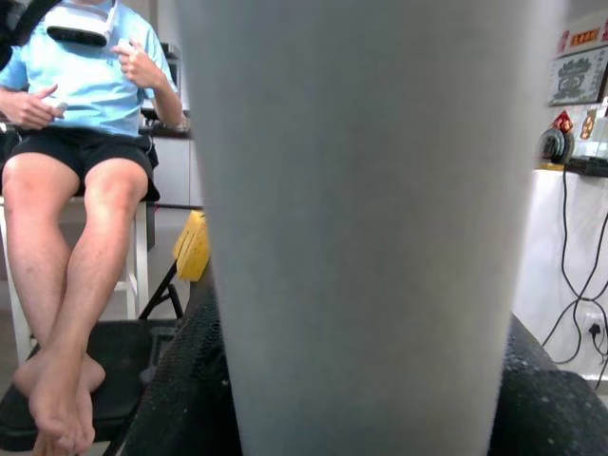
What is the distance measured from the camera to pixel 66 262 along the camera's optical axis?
90.7cm

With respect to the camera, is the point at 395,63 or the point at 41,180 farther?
the point at 41,180

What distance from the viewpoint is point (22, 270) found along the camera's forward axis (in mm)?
858

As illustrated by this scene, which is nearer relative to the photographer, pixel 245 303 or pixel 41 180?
pixel 245 303

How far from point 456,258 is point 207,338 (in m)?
0.04

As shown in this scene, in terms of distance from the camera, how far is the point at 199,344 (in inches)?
2.52

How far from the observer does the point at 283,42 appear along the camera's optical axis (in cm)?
4.4

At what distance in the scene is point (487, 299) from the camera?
0.05 m

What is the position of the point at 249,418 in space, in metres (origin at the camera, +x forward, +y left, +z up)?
(0.062, 0.009, -0.032)

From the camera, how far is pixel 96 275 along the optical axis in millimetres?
860

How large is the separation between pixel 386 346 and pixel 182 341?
3.5 centimetres

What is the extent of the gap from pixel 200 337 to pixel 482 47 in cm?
5.9

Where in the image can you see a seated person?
[76, 142]

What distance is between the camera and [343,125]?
1.77 inches

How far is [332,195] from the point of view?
0.158ft

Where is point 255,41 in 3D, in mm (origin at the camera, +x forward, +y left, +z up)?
(45, 6, 21)
